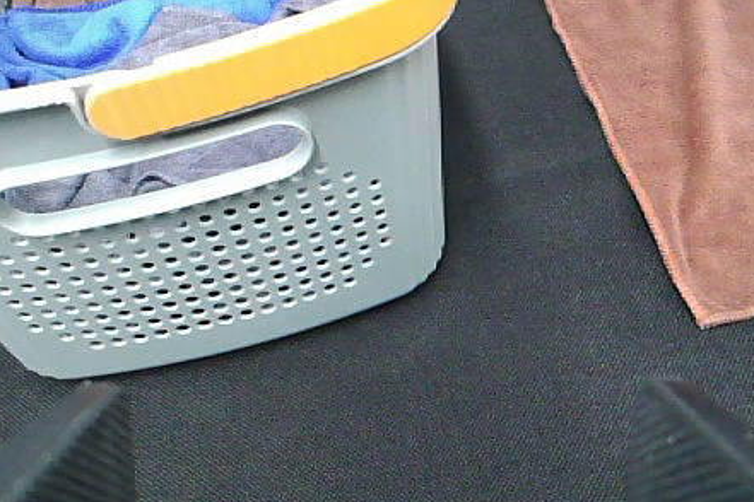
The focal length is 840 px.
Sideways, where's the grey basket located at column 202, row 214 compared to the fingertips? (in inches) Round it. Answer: left by 3
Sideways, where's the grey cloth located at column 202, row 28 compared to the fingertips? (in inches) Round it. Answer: left by 4
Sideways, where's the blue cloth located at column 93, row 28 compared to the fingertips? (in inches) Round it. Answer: left by 6
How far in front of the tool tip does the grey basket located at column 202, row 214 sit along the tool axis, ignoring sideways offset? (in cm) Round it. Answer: 22
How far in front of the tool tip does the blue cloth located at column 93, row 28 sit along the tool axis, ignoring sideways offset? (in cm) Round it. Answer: 39
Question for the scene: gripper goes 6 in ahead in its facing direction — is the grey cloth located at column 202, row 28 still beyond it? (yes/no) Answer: Yes.
